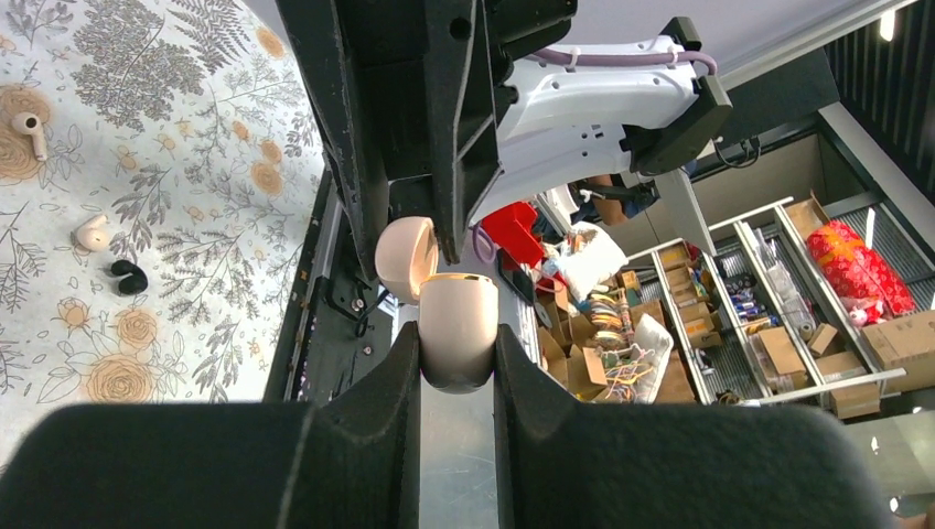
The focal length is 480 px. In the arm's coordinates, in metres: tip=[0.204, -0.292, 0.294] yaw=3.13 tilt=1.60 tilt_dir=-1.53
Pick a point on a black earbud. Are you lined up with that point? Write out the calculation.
Black earbud: at (135, 283)
Going straight down, the gripper lands at: (46, 496)
Error right in the picture ≈ -0.026 m, ignoring height (the point only appears right of the landing spot because of the viewpoint)
Error up in the picture ≈ 0.135 m
Picture right, in the arm's axes = (cos(yaw), sin(yaw)) = (cos(3.13), sin(3.13)) = (-1.000, 0.012)
Picture up, in the arm's axes = (-sin(yaw), cos(yaw)) = (-0.012, -1.000)
Move = error right · picture right + error up · picture up = -0.026 · (-1.000, 0.012) + 0.135 · (-0.012, -1.000) = (0.024, -0.135) m
New position = tip + move = (0.204, -0.292) + (0.024, -0.135) = (0.228, -0.427) m
Distance to move = √(0.024² + (-0.135)²) = 0.137 m
Lined up (within 0.02 m)? 0.137 ≥ 0.02, so no
